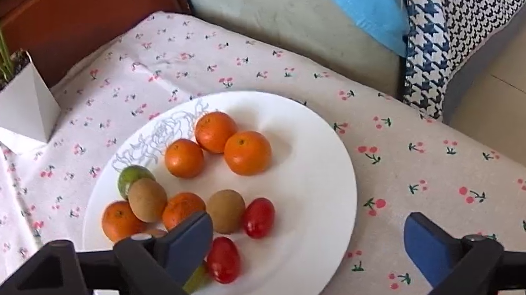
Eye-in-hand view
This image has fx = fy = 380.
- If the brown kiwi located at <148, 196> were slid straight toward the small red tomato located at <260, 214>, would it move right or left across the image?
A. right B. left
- A.
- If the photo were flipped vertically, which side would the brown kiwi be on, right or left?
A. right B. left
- B.
